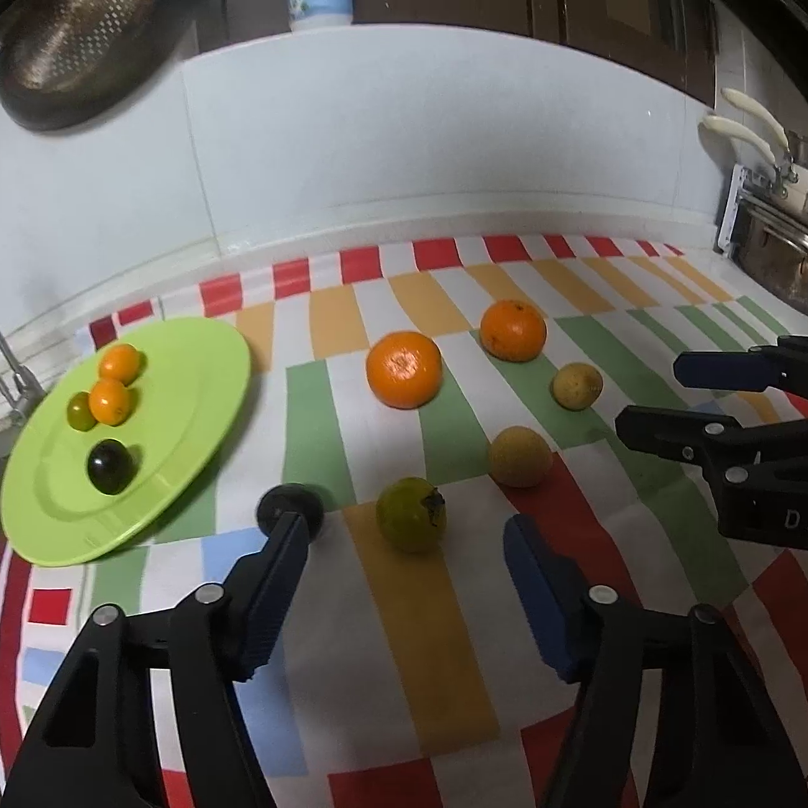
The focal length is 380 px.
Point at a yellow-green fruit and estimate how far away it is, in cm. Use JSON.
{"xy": [521, 459], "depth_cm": 15.5}
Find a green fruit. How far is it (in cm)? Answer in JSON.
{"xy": [411, 511], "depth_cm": 13.6}
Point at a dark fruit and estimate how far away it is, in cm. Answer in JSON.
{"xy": [110, 467], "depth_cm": 15.8}
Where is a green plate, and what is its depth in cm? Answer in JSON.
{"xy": [190, 385], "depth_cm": 22.6}
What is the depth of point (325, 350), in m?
0.251
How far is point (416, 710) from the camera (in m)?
0.103
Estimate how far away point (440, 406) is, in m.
0.206
